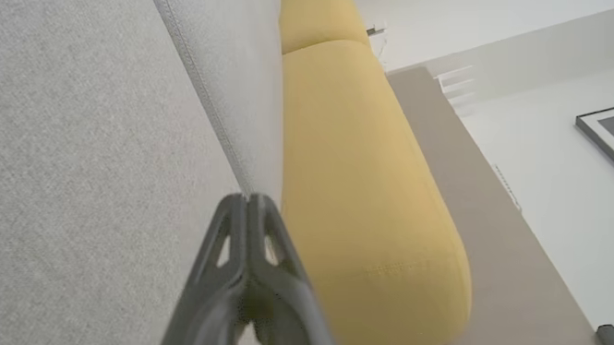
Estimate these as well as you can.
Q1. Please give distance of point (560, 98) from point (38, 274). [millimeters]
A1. That's roughly 2220 mm.

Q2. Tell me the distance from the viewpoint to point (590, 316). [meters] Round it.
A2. I'd say 1.25 m.

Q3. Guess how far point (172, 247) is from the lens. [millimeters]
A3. Somewhere near 314 mm.

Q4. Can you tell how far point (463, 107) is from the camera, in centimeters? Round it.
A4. That's 215 cm.

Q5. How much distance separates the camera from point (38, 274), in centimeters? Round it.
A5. Looks like 19 cm.

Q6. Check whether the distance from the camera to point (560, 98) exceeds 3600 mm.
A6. No.

